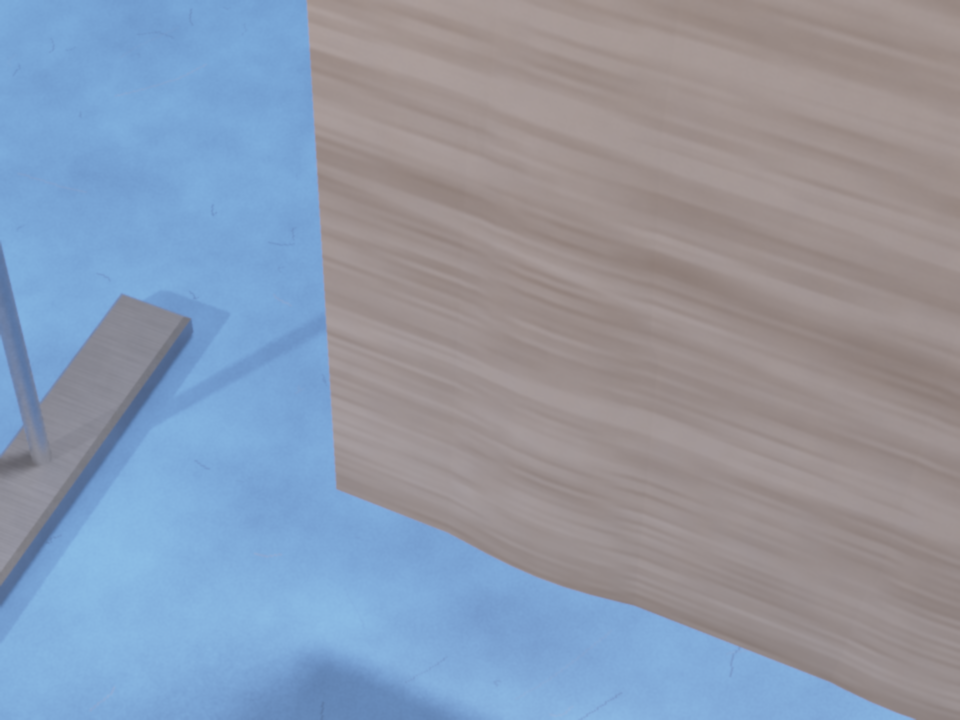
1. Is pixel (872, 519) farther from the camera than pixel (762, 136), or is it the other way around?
Looks like pixel (872, 519).
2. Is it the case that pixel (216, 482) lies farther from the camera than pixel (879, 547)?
yes
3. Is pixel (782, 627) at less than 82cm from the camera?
yes
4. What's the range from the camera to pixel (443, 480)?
That's 63cm.
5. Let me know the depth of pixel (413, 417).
Estimated at 62cm.
